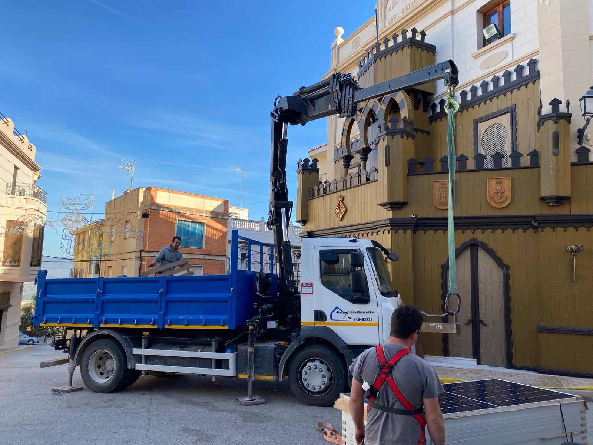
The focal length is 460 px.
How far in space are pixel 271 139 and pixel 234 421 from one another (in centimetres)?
538

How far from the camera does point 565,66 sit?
10289 mm

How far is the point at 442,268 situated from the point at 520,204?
6.94 feet

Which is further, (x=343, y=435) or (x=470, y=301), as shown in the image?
(x=470, y=301)

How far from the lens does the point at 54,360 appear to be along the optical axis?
8.88m

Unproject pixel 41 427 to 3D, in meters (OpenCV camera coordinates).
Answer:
(-3.40, 2.73, 6.14)

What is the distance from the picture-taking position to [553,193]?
362 inches

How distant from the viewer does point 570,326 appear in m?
8.97

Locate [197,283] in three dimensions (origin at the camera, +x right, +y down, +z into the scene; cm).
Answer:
(-168, 104, 783)

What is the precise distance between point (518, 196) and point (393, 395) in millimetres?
8152

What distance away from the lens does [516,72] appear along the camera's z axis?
37.5 ft

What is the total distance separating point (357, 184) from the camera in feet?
38.9

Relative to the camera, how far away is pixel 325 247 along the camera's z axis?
7.45 m

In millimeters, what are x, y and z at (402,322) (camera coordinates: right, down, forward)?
(694, 652, 3002)

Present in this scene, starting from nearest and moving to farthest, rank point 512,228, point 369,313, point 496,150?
1. point 369,313
2. point 512,228
3. point 496,150

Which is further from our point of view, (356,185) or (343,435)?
(356,185)

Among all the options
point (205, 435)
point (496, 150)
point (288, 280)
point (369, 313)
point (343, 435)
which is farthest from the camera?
point (496, 150)

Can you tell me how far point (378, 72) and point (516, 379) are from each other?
360 inches

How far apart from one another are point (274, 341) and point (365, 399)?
4061mm

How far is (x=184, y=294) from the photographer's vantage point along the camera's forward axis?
7.86 m

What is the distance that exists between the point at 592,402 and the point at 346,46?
14.3 metres

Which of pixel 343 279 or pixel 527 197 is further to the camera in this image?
pixel 527 197

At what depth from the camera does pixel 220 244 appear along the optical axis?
105ft
